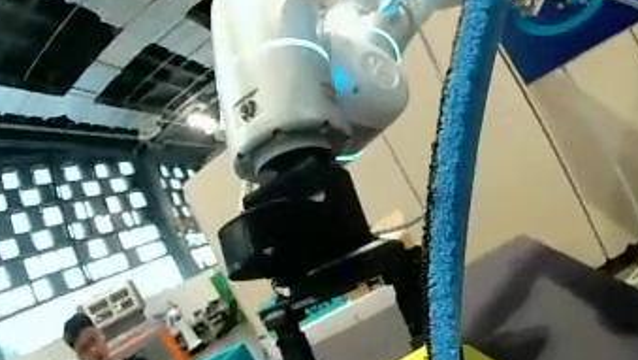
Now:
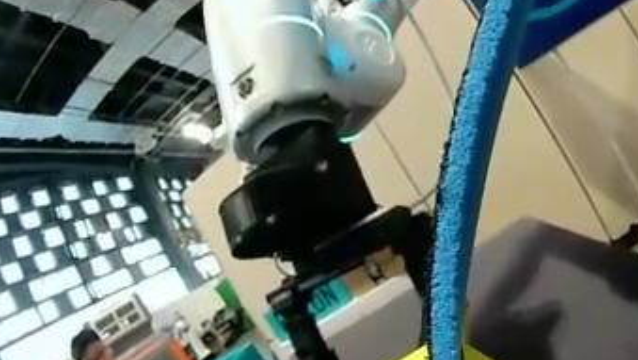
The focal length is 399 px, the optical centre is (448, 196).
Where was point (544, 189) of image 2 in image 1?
[544, 204]
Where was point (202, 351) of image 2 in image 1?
[193, 341]
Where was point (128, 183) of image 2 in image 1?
[130, 168]
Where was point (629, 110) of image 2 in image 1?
[634, 130]
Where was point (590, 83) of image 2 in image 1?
[596, 102]
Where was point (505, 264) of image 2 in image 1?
[498, 283]
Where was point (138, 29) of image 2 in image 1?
[150, 15]
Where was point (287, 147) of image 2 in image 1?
[286, 173]
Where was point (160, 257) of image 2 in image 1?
[158, 244]
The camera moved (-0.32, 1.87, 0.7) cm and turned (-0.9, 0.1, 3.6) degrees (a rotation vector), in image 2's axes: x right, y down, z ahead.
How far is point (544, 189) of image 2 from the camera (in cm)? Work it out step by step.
In image 1: (544, 204)
Lens distortion: small
Without the rotation = (544, 204) rotated by (0.9, -0.1, -3.6) degrees = (543, 192)
Parallax in y = 192 - 189 = 3 px, too small to triangulate
Estimated depth ≈ 215.8 cm
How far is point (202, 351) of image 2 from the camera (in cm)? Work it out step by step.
In image 1: (193, 341)
Lens distortion: too large to triangulate
Estimated depth ≈ 523.8 cm
